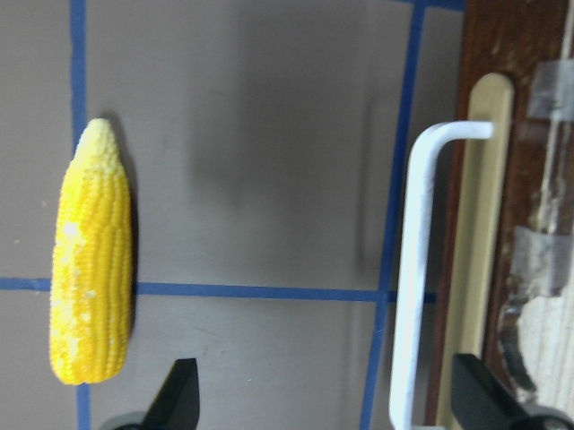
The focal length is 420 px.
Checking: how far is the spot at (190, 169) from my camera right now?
31.5 centimetres
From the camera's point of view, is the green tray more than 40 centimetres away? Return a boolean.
Not in view
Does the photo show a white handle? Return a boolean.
True
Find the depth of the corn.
27.4 centimetres
